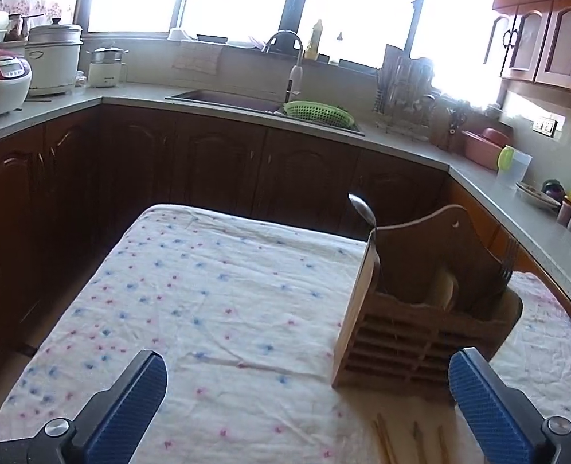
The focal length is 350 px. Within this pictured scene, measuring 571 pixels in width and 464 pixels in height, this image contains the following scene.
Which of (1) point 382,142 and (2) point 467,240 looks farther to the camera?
(1) point 382,142

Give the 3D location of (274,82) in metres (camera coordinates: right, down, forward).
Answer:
(-0.063, -0.748, 1.654)

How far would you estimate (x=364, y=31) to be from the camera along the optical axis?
1.685 metres

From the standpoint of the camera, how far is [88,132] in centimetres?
119.9

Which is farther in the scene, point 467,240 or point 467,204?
point 467,204

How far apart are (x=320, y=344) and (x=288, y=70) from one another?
1559 millimetres

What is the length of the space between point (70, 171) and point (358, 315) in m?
1.267

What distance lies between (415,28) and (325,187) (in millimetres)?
1165

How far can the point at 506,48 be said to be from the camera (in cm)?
128.9

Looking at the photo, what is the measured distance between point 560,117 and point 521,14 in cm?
53.5

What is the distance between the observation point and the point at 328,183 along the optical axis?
4.377 ft

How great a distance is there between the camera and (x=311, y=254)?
1.728 feet

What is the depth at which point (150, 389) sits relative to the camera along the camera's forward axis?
0.091 metres

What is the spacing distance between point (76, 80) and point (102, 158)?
1.549 feet

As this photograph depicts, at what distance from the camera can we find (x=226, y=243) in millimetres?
513

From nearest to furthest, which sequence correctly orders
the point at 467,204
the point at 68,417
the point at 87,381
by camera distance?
1. the point at 68,417
2. the point at 87,381
3. the point at 467,204

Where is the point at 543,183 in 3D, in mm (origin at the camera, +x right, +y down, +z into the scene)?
(1191, -247, 1310)

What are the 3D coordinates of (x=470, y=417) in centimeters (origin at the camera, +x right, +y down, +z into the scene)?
(5.3, 5.3, 8.2)

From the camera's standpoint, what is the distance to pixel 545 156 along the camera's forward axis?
132.2cm

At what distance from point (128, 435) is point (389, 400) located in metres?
0.296

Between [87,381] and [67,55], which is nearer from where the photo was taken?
[87,381]

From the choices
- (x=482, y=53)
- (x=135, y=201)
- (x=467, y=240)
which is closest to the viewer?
(x=467, y=240)

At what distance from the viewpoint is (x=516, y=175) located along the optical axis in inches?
46.96
